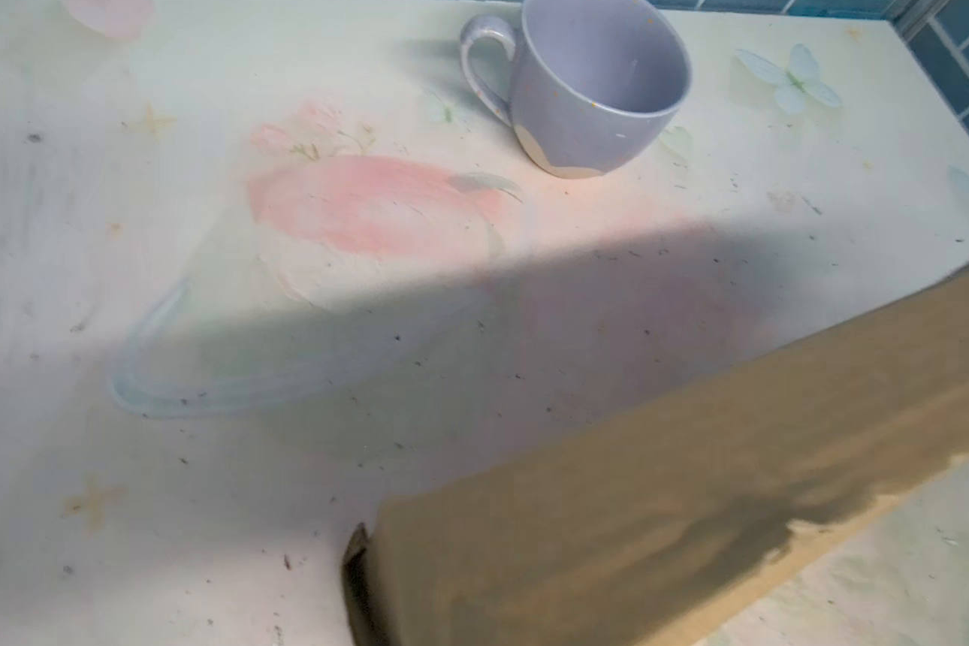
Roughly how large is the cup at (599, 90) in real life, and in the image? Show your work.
Physical size ≈ 11.7 cm
Endpoints: (523, 1), (647, 145)
Size in the image = sqrt((647 - 523)^2 + (145 - 1)^2) = 190 px
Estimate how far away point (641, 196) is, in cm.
38.5
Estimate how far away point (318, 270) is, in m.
0.300
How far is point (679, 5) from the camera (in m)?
0.535
